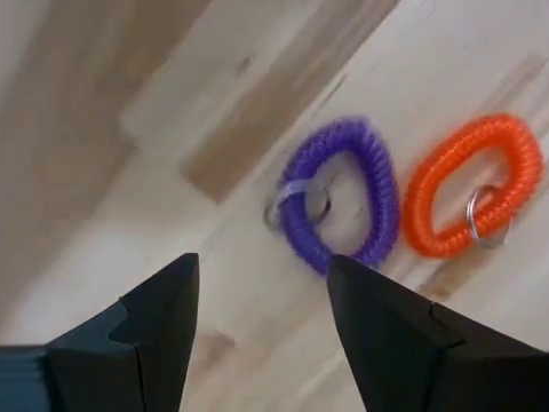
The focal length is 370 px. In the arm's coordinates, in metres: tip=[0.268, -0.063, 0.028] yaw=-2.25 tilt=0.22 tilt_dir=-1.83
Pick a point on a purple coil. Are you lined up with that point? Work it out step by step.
Purple coil: at (347, 135)
Going straight down, the gripper lands at: (246, 237)
Gap right in the image: about 0.035 m
Gap up in the image: about 0.039 m
Image right, in the arm's axes = (cos(yaw), sin(yaw)) = (cos(-2.25), sin(-2.25)) = (-0.628, -0.778)
Image up, in the arm's axes = (-sin(yaw), cos(yaw)) = (0.778, -0.628)
Move = gap right * image right + gap up * image up = 0.035 * (-0.628, -0.778) + 0.039 * (0.778, -0.628) = (0.008, -0.052) m
Goal = tip + move = (0.268, -0.063) + (0.008, -0.052) = (0.276, -0.115) m
Length of the move = sqrt(0.008^2 + (-0.052)^2) = 0.053 m
Lined up (within 0.02 m)? 0.053 >= 0.02, so no
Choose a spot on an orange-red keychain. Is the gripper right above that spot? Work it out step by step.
Orange-red keychain: at (498, 131)
Going straight down, the gripper lands at: (246, 237)
Gap right in the image: about 0.092 m
Gap up in the image: about 0.040 m
Image right, in the arm's axes = (cos(yaw), sin(yaw)) = (cos(-2.25), sin(-2.25)) = (-0.628, -0.778)
Image up, in the arm's axes = (-sin(yaw), cos(yaw)) = (0.778, -0.628)
Move = gap right * image right + gap up * image up = 0.092 * (-0.628, -0.778) + 0.040 * (0.778, -0.628) = (-0.027, -0.097) m
Goal = tip + move = (0.268, -0.063) + (-0.027, -0.097) = (0.241, -0.160) m
Length of the move = sqrt((-0.027)^2 + (-0.097)^2) = 0.101 m
Lined up (within 0.02 m)? 0.101 >= 0.02, so no
